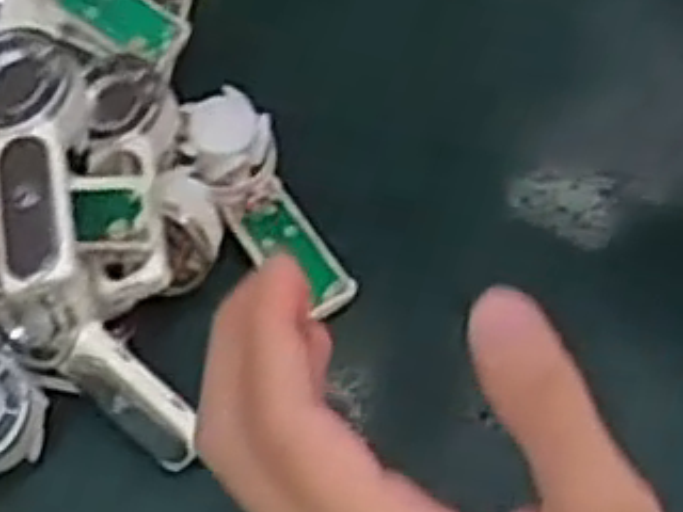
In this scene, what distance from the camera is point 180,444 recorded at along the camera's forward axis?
1.412 feet

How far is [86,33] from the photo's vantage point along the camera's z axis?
476 millimetres

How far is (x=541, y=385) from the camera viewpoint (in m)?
0.298

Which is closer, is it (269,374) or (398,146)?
(269,374)

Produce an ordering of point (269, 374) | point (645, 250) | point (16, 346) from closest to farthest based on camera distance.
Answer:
point (269, 374) → point (16, 346) → point (645, 250)

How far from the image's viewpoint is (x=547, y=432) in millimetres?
297

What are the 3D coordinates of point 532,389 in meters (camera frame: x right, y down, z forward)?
(0.044, 0.031, 0.299)

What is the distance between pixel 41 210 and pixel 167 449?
92mm

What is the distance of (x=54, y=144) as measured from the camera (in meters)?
0.409

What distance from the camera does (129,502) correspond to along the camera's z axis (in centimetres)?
43.8

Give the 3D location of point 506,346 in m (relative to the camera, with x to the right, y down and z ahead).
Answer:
(0.039, 0.021, 0.303)

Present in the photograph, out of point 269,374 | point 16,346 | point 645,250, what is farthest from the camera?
point 645,250

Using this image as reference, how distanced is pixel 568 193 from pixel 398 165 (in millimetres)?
72

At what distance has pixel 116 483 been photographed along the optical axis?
17.32 inches

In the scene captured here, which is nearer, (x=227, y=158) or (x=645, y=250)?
(x=227, y=158)

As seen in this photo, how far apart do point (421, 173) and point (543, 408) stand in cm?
25.6

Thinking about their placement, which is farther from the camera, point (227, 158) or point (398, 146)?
point (398, 146)

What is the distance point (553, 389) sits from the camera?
11.69 inches

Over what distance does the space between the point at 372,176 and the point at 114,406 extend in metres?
0.161

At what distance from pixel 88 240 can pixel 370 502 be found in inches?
6.84

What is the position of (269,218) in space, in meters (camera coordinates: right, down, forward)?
(-0.027, -0.014, 0.477)

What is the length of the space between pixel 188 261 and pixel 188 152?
42mm

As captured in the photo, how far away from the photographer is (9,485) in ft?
1.428
